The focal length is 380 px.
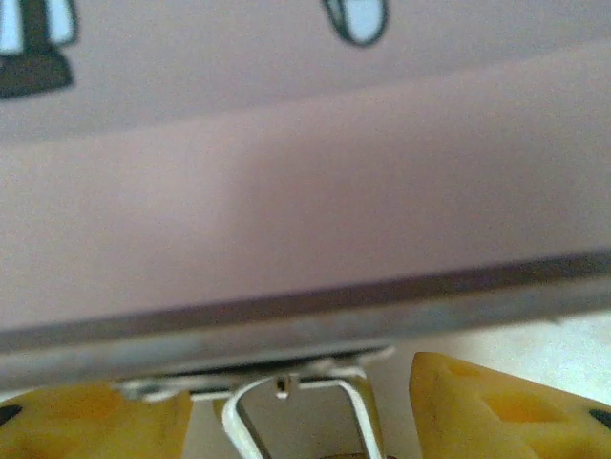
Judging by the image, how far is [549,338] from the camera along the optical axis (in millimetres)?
102

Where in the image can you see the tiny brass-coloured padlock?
(359,416)

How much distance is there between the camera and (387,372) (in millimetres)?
103

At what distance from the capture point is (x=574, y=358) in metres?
0.101

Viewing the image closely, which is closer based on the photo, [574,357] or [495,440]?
[495,440]

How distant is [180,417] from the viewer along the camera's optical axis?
8.6 centimetres

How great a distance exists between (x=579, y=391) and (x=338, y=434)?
2.58 inches

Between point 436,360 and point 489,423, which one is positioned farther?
point 436,360

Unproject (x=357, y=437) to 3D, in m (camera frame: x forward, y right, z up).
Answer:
(0.099, 0.016, -0.054)

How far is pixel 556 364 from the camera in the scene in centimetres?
10.1

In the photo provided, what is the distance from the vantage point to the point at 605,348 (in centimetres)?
10.0

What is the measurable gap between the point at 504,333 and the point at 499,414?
36 millimetres

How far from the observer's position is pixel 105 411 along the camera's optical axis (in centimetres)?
7.1

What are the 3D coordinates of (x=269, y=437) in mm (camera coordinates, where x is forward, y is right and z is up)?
(101, -8, -55)

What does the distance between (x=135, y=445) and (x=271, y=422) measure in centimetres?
4.5

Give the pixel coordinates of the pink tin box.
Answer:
[286,191]

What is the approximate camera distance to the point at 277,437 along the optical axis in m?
0.101

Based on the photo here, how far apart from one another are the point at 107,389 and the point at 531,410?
8.1cm
